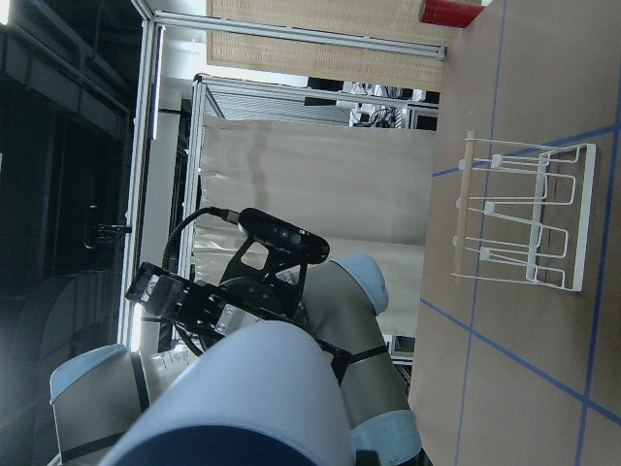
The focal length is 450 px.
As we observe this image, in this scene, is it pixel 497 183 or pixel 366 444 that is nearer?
pixel 366 444

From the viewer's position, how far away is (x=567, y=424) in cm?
68.7

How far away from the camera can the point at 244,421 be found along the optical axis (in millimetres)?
113

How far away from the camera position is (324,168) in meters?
1.960

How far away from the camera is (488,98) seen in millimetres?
1071

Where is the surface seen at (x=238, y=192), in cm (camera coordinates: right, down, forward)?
(-31.6, -16.8, 195.0)

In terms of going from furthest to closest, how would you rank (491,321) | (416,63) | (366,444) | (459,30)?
(416,63)
(459,30)
(491,321)
(366,444)

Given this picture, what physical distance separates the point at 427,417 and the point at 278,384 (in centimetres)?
130.6

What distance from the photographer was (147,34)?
4.327 ft

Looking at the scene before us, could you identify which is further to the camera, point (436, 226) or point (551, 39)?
point (436, 226)

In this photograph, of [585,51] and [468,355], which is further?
[468,355]

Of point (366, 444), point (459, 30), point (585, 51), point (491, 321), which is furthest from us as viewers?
point (459, 30)

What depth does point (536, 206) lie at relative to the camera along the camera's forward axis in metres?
0.812

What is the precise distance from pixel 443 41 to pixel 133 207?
1.110m

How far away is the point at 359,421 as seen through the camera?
43.0 centimetres

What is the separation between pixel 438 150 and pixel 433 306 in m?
0.483

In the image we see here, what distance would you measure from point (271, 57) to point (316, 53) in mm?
186

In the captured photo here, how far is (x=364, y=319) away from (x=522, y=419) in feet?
1.748

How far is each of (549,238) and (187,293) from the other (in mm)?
678

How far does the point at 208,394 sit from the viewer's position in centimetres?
12.5

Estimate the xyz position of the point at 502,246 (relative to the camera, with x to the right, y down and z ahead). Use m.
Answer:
(0.402, 0.031, 0.940)

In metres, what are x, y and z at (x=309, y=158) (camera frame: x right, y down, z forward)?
(-0.008, -0.318, 1.957)

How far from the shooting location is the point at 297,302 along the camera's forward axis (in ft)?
1.339
